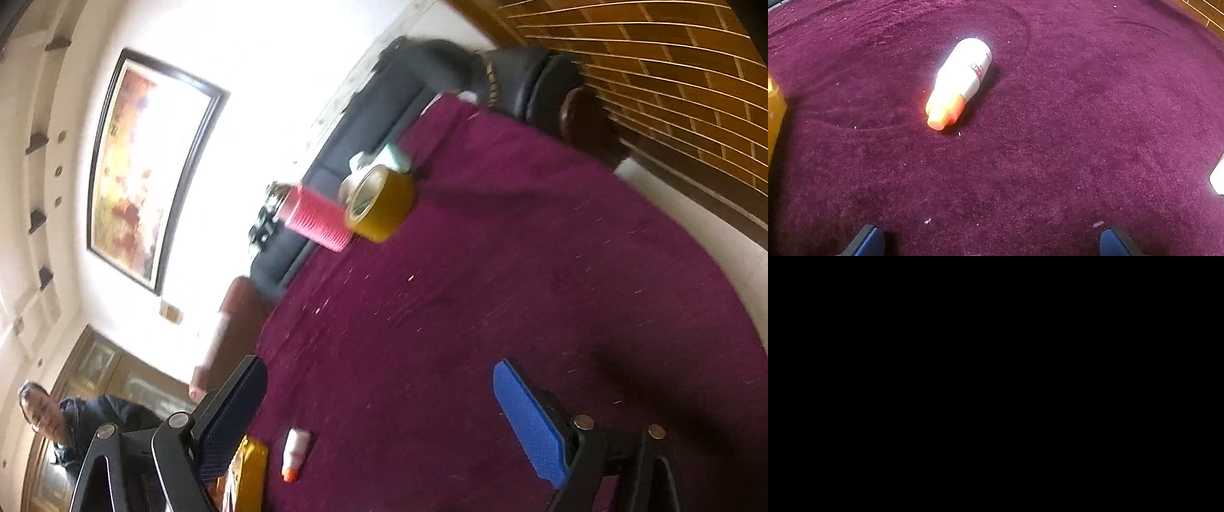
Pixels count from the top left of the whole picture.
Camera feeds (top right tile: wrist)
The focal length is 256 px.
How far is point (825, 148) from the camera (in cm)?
14.2
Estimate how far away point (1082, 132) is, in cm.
14.8
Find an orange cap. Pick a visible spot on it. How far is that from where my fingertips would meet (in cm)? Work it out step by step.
Where the fingertips would meet: pixel (992, 220), depth ≈ 13.1 cm
Orange cap: pixel (945, 108), depth ≈ 13.7 cm
Forward = object depth − fingertip depth = 13.7 − 13.1 = 0.6 cm
Right of the fingertips ≈ -2.6 cm
Down from the fingertips ≈ -6.0 cm
Straight-line distance = √(forward² + right² + down²) = √(0.6² + (-2.6)² + (-6.0)²) = 6.6 cm
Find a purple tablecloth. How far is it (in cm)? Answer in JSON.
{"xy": [1077, 122], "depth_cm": 15.3}
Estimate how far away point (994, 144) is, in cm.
14.3
